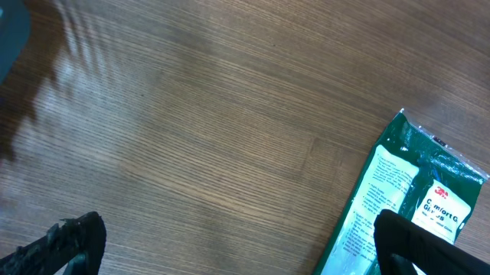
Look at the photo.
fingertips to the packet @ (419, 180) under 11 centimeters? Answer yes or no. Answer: No
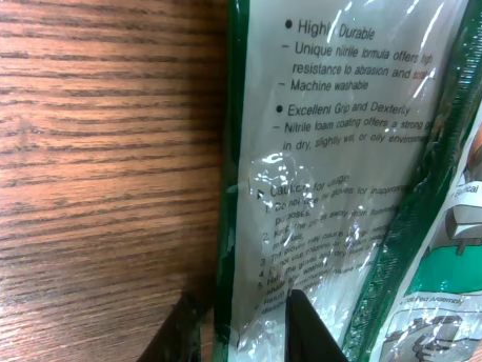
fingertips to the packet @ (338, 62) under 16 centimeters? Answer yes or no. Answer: Yes
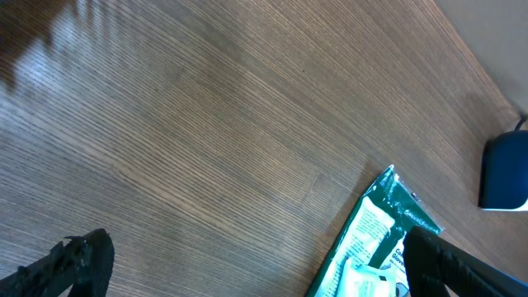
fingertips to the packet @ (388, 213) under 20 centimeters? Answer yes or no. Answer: No
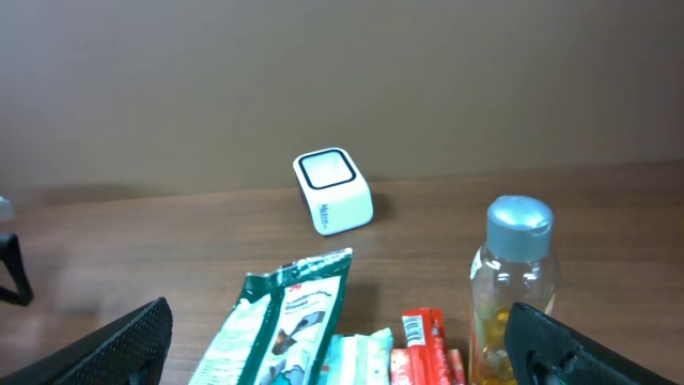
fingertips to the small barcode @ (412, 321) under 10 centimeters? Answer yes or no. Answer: No
